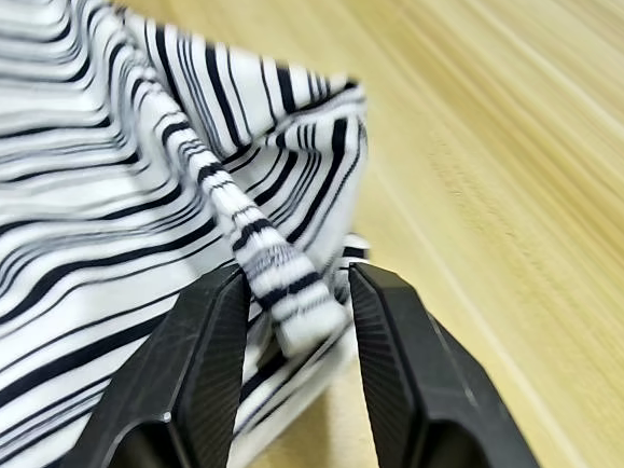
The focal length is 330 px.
Question: From the viewpoint of this shot, is the surface at (425, 159) under 25 centimeters away?
Answer: Yes

Question: From the viewpoint of this shot, is the surface at (330, 261) under 20 centimeters away?
Answer: Yes

Question: From the viewpoint of this shot, is the surface at (348, 462) under 7 centimeters away?
Answer: No

Question: From the viewpoint of this shot, is the surface at (435, 139) under 36 centimeters away?
Answer: Yes

Question: From the viewpoint of this shot, is the surface at (278, 425) under 20 centimeters away?
Answer: Yes

